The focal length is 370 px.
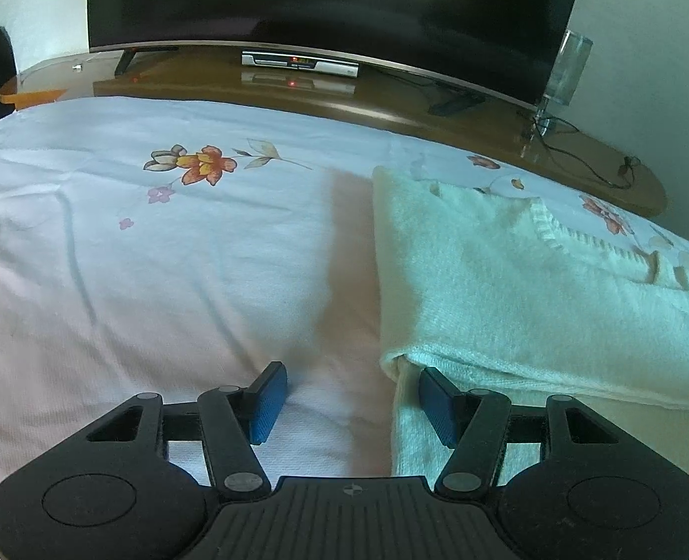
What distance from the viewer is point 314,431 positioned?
132mm

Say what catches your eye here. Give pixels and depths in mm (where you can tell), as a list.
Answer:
- television (333, 1): 608 mm
- glass (564, 75)
- folded garment (542, 299): 198 mm
- bedsheet (164, 265): 178 mm
- bench (402, 110): 668 mm

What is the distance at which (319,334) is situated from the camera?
16.5 cm

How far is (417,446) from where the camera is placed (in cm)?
13.0

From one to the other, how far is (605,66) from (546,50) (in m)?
0.342

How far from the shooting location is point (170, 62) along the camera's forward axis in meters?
0.765

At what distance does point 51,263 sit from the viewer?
16.3 centimetres

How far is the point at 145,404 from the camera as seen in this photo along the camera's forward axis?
0.086 m

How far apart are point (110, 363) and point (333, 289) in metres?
0.112

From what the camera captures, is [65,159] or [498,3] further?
[498,3]

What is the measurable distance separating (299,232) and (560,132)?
34.73 inches

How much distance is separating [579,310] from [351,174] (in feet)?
0.605

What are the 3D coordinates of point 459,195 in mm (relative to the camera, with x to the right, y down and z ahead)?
(85, -63, 264)

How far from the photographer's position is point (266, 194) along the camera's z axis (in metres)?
0.235

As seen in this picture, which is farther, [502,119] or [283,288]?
[502,119]

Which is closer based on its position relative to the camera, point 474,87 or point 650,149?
point 474,87

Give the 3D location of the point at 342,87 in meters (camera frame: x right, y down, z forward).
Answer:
(-0.007, -0.416, 0.731)

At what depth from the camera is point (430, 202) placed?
0.240 meters
